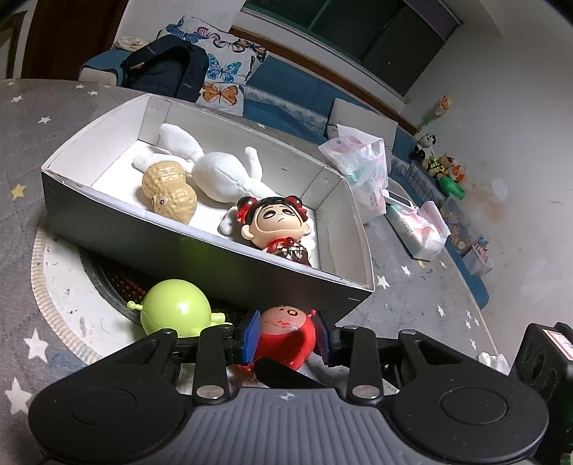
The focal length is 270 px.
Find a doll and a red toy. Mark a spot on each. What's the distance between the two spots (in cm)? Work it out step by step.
Doll: at (275, 225), depth ≈ 23.7 cm
Red toy: at (287, 339), depth ≈ 17.1 cm
Gap across the image ≈ 8.3 cm
Depth gap = 23.7 − 17.1 = 6.6 cm
Distance = √(gap across the image² + depth gap²) = √(8.3² + 6.6²) = 10.6 cm
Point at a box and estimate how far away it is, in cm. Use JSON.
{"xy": [98, 207], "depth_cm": 14.0}
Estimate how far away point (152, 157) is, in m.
0.257
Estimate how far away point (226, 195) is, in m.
0.266
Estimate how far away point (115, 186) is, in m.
0.229
